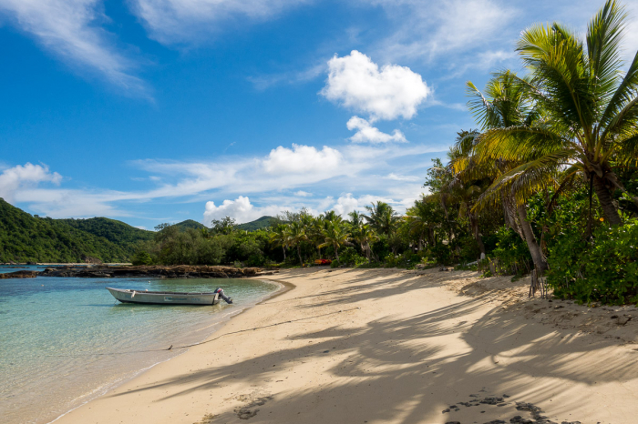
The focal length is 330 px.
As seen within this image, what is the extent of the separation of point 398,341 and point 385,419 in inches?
121

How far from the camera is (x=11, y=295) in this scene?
2658 centimetres

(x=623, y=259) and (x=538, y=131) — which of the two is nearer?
(x=623, y=259)

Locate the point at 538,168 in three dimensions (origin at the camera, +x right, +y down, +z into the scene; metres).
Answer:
(4.94, -0.98, 7.41)

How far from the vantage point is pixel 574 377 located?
148 inches

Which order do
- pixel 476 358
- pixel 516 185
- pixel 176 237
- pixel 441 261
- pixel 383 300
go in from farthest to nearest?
pixel 176 237
pixel 441 261
pixel 383 300
pixel 516 185
pixel 476 358

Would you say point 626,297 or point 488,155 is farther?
point 488,155

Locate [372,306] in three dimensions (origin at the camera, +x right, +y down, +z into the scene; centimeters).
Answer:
(179, 316, 1099)

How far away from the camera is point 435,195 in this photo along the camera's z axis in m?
21.3

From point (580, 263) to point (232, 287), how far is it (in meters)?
26.5

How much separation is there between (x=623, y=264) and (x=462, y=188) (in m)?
13.3

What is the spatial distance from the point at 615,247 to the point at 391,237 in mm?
29521

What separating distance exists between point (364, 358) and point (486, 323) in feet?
9.67

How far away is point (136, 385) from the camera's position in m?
5.96

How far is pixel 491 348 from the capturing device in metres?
5.12

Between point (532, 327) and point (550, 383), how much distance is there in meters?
2.60

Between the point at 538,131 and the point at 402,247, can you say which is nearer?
the point at 538,131

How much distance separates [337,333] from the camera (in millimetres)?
7629

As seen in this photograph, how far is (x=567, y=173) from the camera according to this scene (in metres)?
8.21

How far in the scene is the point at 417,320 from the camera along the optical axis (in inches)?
312

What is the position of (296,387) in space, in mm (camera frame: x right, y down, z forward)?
(-315, 2478, 4637)

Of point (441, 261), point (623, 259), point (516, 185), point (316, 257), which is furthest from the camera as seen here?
point (316, 257)

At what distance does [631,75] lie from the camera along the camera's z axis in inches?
264
